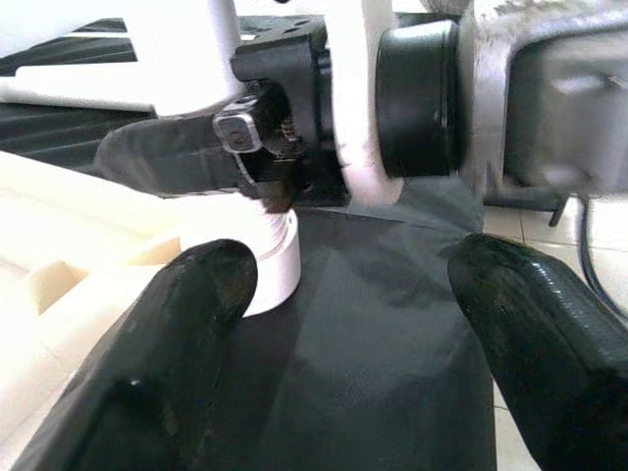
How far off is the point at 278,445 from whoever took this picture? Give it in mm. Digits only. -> 148
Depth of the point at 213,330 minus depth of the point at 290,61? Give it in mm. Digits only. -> -24
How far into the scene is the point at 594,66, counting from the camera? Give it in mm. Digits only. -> 74
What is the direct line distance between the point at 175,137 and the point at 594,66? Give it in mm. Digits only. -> 100
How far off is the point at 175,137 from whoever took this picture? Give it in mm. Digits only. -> 113
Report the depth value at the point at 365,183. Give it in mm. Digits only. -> 102
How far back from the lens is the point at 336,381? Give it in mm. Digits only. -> 167
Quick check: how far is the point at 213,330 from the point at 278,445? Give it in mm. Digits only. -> 96
